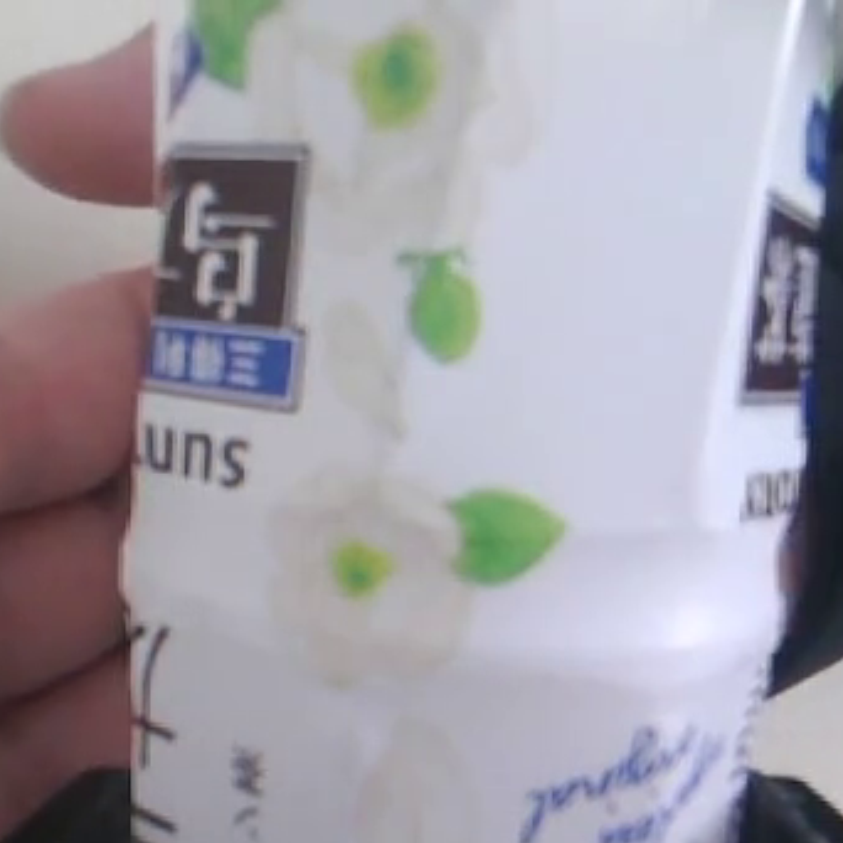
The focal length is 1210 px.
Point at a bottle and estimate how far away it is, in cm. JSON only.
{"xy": [472, 437], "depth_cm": 8.2}
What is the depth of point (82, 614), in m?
0.123
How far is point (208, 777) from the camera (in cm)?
9.2
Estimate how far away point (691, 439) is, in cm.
8.3
